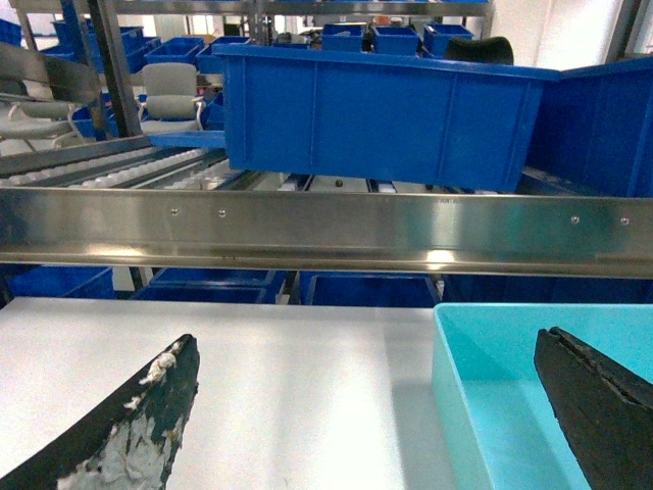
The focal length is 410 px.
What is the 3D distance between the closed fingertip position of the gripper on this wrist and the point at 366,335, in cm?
44.1

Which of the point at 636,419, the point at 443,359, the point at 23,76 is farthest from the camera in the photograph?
the point at 23,76

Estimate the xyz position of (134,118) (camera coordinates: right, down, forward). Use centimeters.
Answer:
(-57.1, -38.5, 118.8)

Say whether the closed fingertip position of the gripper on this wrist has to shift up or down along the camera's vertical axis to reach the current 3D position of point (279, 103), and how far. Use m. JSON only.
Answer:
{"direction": "up", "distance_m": 0.235}

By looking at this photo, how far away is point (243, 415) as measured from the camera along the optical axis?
417 millimetres

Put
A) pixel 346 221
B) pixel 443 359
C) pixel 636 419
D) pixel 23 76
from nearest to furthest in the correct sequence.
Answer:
pixel 636 419, pixel 443 359, pixel 346 221, pixel 23 76

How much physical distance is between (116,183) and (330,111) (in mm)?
400

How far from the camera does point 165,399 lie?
8.1cm

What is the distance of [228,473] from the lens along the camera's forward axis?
14.26 inches

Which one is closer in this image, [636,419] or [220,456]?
[636,419]

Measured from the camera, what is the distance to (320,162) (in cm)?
62.0

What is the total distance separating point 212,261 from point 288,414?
0.676 feet

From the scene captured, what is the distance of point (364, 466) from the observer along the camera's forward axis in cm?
36.8

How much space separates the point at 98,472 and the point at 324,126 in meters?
0.576

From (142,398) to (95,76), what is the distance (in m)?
1.346

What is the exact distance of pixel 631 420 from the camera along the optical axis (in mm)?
75

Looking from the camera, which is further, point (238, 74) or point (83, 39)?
point (83, 39)

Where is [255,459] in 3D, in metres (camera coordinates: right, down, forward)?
(-0.070, 0.189, 0.374)

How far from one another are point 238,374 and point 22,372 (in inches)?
9.89

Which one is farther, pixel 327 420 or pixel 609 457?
pixel 327 420

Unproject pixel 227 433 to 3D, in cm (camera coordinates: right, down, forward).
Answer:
(-10.3, 17.6, 39.9)

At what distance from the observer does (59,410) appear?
0.427 metres

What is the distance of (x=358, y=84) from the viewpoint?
56.9 centimetres

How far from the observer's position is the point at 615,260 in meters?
0.499

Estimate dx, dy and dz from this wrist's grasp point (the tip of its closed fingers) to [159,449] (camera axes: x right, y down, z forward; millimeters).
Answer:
(-42, 16, -20)

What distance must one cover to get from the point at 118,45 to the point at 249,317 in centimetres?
94.1

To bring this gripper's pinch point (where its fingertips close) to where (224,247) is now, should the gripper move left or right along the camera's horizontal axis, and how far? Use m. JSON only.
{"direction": "left", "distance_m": 0.140}
